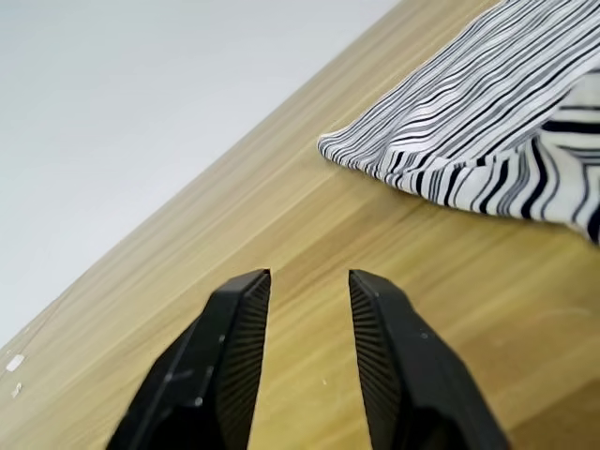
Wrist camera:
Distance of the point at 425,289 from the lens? 139 mm or so.
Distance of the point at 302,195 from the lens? 281 mm or so.
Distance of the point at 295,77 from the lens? 549 mm or so.
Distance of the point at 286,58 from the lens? 533 mm or so.
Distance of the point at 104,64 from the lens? 465 mm or so.
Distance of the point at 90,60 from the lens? 458 mm or so.
